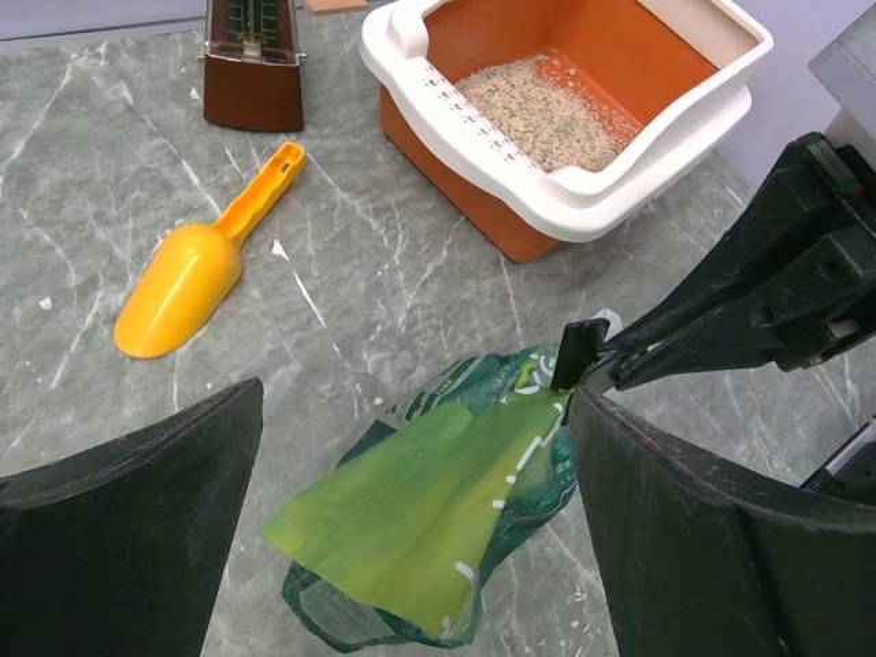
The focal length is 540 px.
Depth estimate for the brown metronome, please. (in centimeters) 46.3
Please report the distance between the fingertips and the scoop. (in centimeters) 31.6
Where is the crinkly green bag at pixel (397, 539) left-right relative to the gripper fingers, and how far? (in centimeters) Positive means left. +1.0
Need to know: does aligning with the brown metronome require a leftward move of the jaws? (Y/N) Y.
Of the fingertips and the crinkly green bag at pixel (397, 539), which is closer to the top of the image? The fingertips.
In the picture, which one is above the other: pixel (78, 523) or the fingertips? The fingertips.
